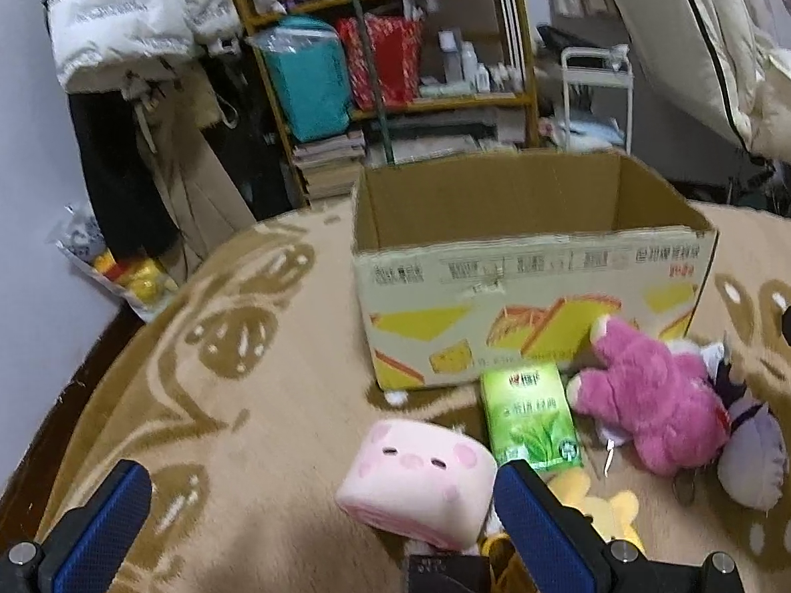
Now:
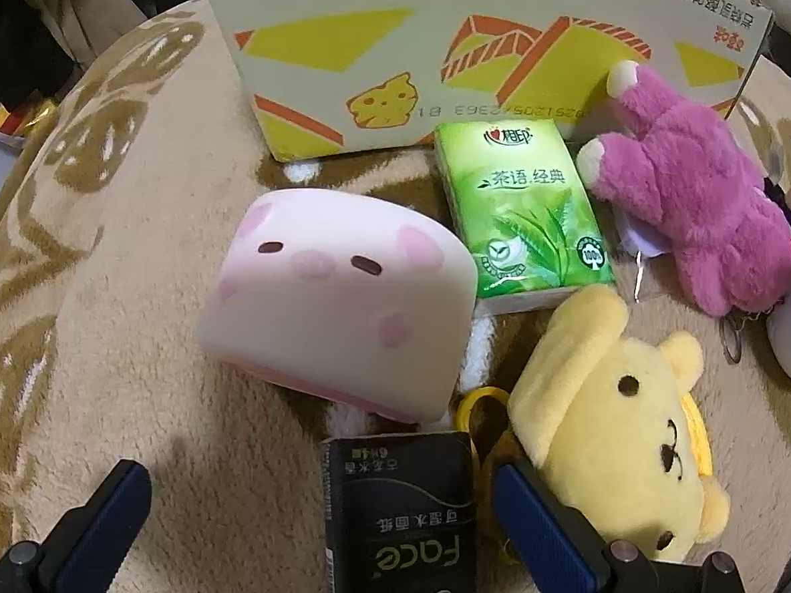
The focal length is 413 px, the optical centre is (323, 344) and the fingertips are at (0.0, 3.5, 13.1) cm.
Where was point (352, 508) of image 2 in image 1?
[419, 590]
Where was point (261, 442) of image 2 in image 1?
[362, 561]
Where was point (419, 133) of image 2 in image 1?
[471, 376]
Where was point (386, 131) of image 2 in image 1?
[451, 374]
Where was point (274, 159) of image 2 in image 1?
[378, 387]
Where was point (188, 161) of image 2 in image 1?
[316, 376]
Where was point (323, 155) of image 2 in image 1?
[410, 387]
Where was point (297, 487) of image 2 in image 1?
[382, 588]
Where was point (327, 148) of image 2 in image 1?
[413, 383]
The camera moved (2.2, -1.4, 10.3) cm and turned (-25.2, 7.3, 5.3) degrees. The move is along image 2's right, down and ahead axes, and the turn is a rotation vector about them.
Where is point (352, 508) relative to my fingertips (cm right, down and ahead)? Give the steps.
In image 1: (419, 590)
Lens distortion: too large to triangulate
Depth by eye ≈ 10.6 cm
Right of the camera ≈ 0.8 cm
Down from the camera ≈ 4.5 cm
Offset = (right, down, depth) − fingertips = (0.8, 4.5, 10.6) − (0.0, 3.5, 13.1) = (0.8, 1.0, -2.5) cm
Between the fingers? maybe
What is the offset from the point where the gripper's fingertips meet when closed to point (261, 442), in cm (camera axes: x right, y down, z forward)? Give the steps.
In image 1: (362, 561)
Lens distortion: too large to triangulate
Depth by eye ≈ 14.4 cm
Right of the camera = (x − centre x) × depth ÷ focal length = (261 − 323) × 14.4 ÷ 413 = -2.2 cm
Down from the camera = (y − centre y) × depth ÷ focal length = (442 − 344) × 14.4 ÷ 413 = 3.4 cm
Offset = (right, down, depth) − fingertips = (-2.2, 3.4, 14.4) − (0.0, 3.5, 13.1) = (-2.2, -0.1, 1.3) cm
Between the fingers? maybe
